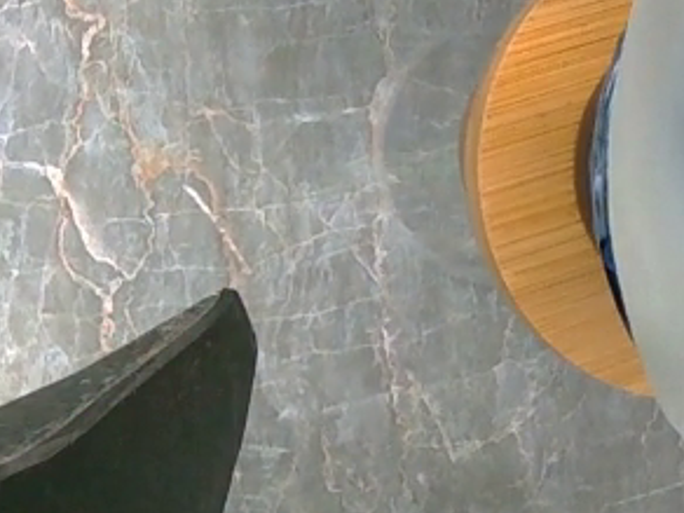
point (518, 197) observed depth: 0.198 m
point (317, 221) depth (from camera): 0.339 m
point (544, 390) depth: 0.358 m
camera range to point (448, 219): 0.346 m
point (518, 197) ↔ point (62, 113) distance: 0.176 m
